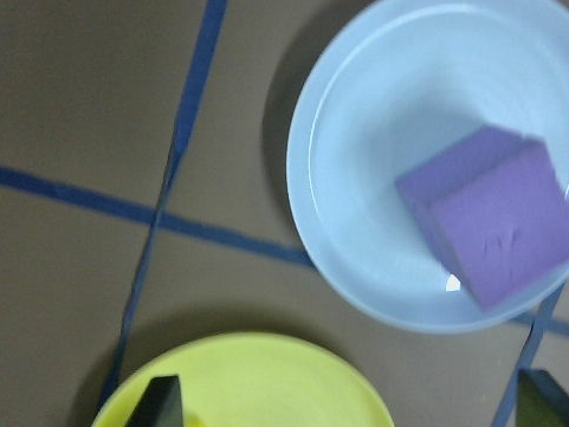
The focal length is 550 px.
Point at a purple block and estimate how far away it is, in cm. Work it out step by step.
Pixel: (486, 201)
Opposite edges: (455, 143), (536, 278)
Size in the image = sqrt((536 - 455)^2 + (278 - 143)^2) = 157 px
Real size ≈ 8.2 cm
Depth = focal length * real size / size in the image = 550 * 8.2 / 157 = 28.7 cm
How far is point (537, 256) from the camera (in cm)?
27.5
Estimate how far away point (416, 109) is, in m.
0.304
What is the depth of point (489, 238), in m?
0.269
